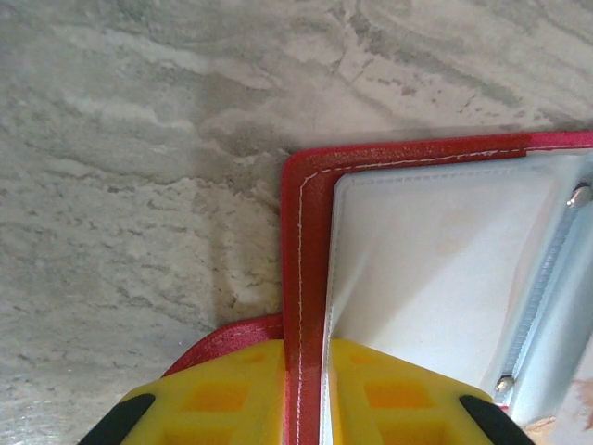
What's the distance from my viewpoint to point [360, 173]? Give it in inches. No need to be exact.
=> 3 in
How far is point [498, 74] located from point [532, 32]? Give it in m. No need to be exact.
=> 0.01 m
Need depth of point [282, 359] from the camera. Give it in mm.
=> 83 mm
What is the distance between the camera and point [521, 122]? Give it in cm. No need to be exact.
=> 8 cm
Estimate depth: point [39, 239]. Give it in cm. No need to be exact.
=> 7 cm
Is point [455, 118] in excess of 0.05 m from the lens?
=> Yes
